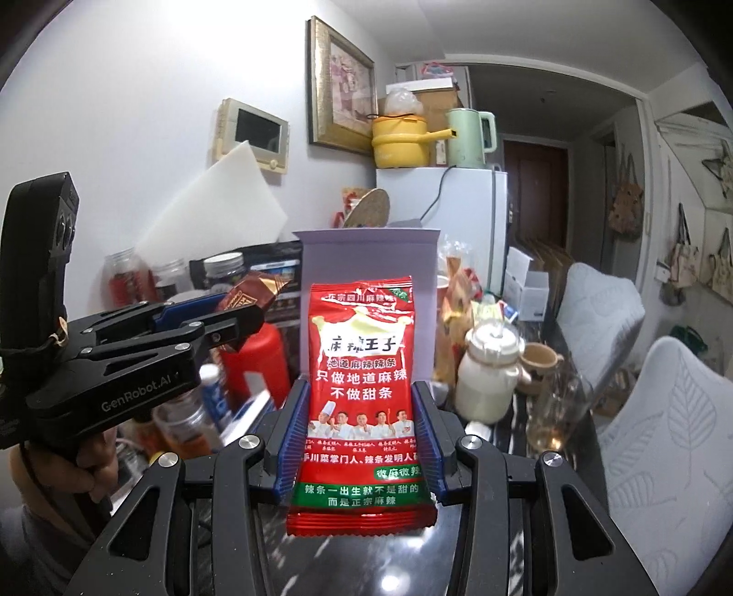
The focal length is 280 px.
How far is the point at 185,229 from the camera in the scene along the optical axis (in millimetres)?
433

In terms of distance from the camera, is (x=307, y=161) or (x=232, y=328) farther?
(x=307, y=161)

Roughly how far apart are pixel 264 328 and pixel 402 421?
0.35 meters

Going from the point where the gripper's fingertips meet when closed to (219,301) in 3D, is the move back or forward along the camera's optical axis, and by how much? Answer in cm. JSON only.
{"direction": "forward", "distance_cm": 5.0}

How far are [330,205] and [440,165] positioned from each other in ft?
1.77

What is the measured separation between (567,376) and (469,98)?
1623 millimetres

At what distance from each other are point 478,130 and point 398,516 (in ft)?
3.72

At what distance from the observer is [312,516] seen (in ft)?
0.27

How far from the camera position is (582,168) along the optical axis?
2.25m

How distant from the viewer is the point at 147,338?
0.340 feet

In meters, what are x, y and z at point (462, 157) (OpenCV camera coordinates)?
(0.374, -0.569, 0.873)

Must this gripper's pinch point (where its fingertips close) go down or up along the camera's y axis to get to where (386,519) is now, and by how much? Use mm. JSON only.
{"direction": "down", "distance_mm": 39}

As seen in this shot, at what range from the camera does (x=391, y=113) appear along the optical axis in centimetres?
84.5

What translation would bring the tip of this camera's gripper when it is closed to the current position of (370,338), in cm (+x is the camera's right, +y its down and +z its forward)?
(0.3, -2.5, 0.5)

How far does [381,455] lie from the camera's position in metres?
0.10

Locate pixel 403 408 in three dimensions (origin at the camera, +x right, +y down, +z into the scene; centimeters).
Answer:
(1.8, 3.9, 11.0)

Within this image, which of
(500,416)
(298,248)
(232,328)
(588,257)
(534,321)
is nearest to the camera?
(232,328)

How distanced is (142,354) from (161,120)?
523 millimetres

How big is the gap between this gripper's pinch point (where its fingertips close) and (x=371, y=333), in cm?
2.8

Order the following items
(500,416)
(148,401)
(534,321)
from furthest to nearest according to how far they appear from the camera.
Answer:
(534,321), (500,416), (148,401)

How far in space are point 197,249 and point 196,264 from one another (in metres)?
0.05

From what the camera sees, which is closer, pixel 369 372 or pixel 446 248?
pixel 369 372

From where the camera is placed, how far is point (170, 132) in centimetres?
35.8

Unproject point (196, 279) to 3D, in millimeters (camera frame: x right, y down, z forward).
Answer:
(-291, -59, 437)

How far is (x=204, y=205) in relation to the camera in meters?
0.46

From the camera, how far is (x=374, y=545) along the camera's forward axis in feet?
0.78

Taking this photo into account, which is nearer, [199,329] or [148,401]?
[148,401]
